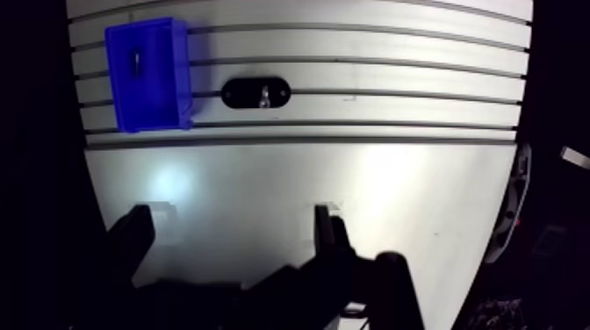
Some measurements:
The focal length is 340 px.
<question>between the spot at x=503, y=39 and the spot at x=439, y=273 which is further from camera
(A) the spot at x=503, y=39
(B) the spot at x=439, y=273</question>
<answer>(B)</answer>
<question>quick check: the spot at x=447, y=44 or the spot at x=168, y=252 closer to cam?
(A) the spot at x=447, y=44
(B) the spot at x=168, y=252</question>
<answer>(A)</answer>
<question>What's the z-distance of the spot at x=409, y=250 from the camera?
(A) 33.1 cm
(B) 9.2 cm
(C) 63.0 cm
(D) 17.4 cm</question>
<answer>(C)</answer>
<question>What's the range from the camera to the spot at x=279, y=138?
(A) 53.4 cm
(B) 98.5 cm
(C) 28.9 cm
(D) 15.7 cm</question>
<answer>(A)</answer>
